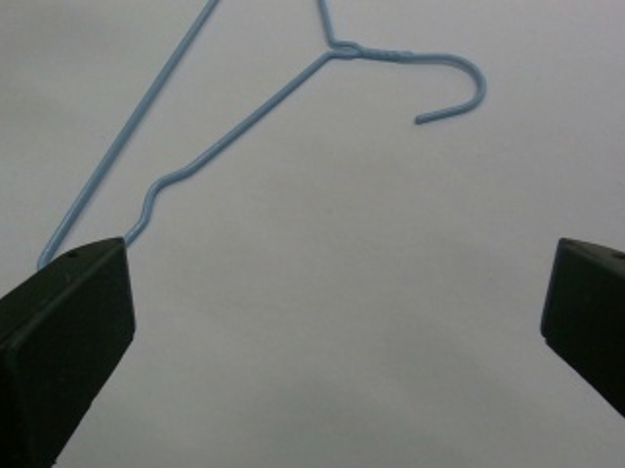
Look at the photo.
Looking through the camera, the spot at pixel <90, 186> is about 0.231 metres away.
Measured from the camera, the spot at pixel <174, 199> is 0.225 metres away.
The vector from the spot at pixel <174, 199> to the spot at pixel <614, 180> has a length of 0.229 metres.
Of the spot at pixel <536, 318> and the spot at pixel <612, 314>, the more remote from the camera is the spot at pixel <536, 318>.
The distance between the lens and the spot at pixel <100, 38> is 0.300 metres.
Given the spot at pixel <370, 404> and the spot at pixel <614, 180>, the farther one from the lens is the spot at pixel <614, 180>.
